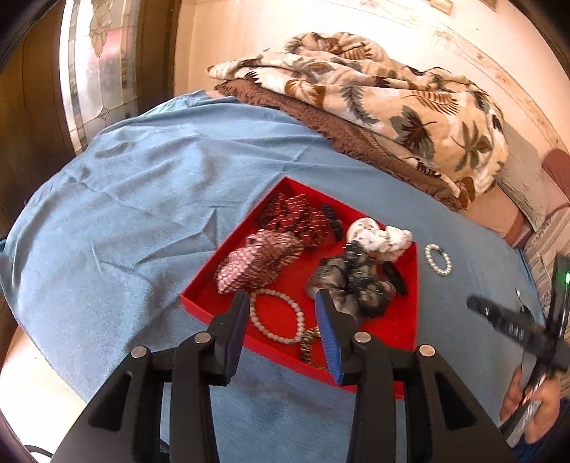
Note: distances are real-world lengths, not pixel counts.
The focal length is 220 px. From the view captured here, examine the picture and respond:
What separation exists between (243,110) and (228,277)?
1.620 feet

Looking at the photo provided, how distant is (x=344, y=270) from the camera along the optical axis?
0.750ft

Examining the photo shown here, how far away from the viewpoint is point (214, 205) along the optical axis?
30.5cm

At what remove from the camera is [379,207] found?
39.8 centimetres

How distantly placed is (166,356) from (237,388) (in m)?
0.121

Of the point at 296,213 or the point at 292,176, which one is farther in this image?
the point at 292,176

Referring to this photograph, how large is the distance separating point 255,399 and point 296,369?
4.8cm

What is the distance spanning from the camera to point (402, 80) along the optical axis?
0.460 m

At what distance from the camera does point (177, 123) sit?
454mm

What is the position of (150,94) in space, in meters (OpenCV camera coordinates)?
(-0.629, -0.684, 0.725)

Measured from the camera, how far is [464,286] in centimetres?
31.4

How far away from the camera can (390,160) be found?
1.622ft

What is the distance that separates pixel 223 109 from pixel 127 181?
33.3cm

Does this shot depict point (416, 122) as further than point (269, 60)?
No

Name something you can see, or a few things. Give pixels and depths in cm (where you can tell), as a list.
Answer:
- red tray (402, 342): 20.8 cm
- blue cloth (142, 199): 27.9 cm
- pink bead bracelet (276, 316)

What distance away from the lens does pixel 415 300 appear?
0.230m

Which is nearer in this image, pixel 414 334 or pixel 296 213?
pixel 414 334

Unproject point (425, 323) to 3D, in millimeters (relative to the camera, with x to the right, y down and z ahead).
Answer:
(206, 121, 251)
